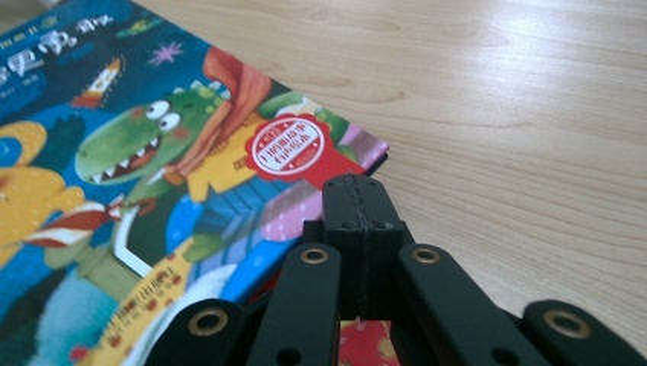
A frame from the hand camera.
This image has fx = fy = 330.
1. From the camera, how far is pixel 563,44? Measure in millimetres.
About 194 mm from the camera.
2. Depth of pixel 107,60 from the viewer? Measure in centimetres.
I'd say 19.5 cm.
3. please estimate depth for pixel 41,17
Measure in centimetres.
That's 23.5 cm.
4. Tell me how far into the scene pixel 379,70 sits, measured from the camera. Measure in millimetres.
The depth is 203 mm.
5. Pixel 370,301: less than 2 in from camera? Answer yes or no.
No
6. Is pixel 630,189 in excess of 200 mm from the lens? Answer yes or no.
No
